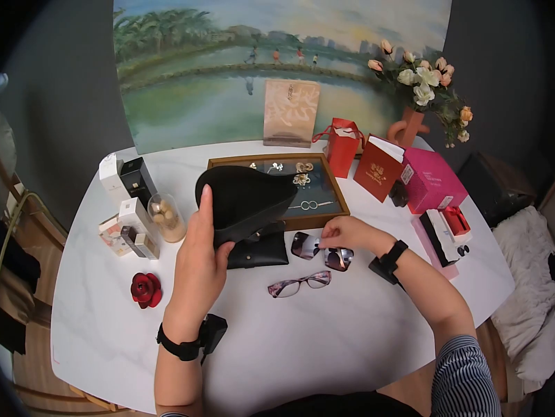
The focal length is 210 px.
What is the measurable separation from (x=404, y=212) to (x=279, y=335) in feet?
1.623

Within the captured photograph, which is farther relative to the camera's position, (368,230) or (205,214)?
(368,230)

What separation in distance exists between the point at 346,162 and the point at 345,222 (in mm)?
257

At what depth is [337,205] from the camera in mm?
531

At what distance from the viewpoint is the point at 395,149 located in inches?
20.77

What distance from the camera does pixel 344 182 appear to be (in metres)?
0.621

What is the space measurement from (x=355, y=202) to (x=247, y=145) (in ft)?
1.309

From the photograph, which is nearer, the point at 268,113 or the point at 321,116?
the point at 268,113

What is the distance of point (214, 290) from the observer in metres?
0.235

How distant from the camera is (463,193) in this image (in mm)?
508

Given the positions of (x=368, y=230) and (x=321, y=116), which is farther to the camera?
(x=321, y=116)

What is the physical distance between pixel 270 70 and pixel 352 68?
0.878 feet

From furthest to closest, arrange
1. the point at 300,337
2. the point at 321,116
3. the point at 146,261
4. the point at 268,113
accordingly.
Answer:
the point at 321,116 > the point at 268,113 > the point at 146,261 > the point at 300,337

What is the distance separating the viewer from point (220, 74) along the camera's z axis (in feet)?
1.824

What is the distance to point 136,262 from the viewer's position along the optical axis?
16.22 inches

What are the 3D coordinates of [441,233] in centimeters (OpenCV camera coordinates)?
(43.7, 6.0, 44.8)

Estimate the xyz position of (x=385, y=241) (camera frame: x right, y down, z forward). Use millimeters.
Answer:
(190, 57, 339)

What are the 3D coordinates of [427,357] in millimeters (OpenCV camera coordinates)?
(322, 317, 289)

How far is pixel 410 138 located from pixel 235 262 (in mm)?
705

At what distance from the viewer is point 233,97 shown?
0.617m

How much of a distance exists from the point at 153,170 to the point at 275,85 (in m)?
0.482

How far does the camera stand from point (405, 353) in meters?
0.305

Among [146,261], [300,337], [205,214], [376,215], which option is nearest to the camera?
[205,214]
